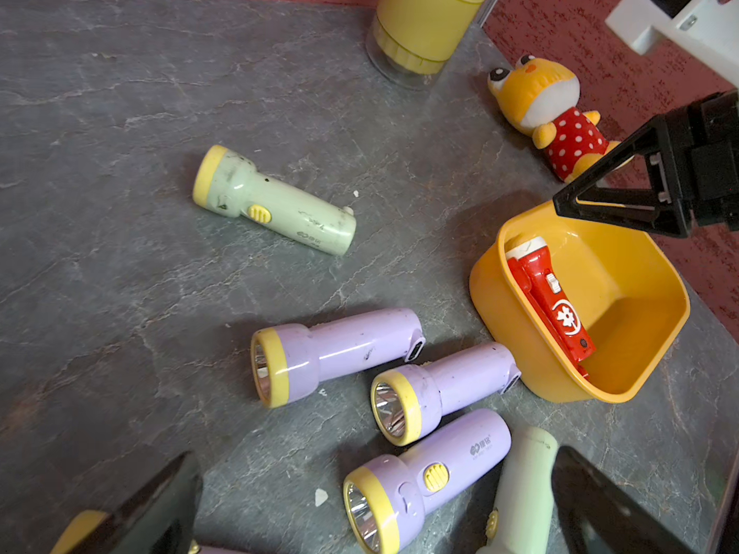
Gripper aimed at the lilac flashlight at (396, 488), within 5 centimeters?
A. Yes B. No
B
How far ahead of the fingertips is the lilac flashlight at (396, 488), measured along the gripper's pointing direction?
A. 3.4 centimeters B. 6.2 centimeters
B
